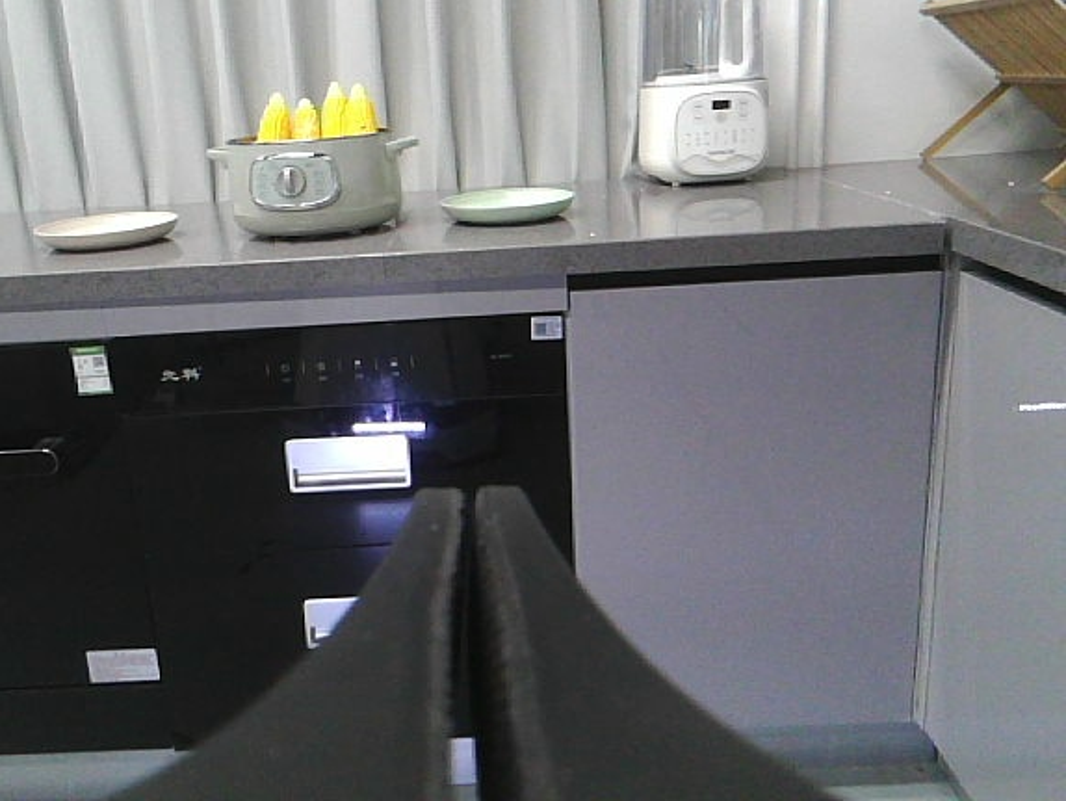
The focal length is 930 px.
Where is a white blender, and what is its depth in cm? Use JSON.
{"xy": [704, 93], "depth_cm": 148.0}
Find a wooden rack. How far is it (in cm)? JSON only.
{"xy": [1014, 28], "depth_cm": 138.7}
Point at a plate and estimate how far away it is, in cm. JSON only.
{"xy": [106, 229], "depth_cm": 136.5}
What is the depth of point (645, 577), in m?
1.255
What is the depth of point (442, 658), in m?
0.080
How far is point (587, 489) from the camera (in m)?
1.220
